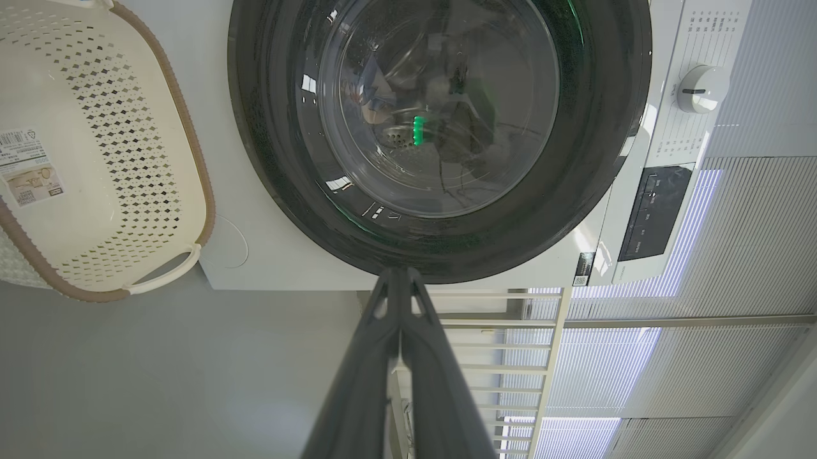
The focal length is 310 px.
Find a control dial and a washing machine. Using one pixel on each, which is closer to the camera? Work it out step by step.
Control dial: pixel (704, 83), depth ≈ 30.8 cm
Washing machine: pixel (461, 139), depth ≈ 39.9 cm
Comparison: 30.8 < 39.9
Closer: control dial
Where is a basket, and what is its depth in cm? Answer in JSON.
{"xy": [109, 211], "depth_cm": 39.4}
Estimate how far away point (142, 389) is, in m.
0.43
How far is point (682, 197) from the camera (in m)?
0.39
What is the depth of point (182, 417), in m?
0.49
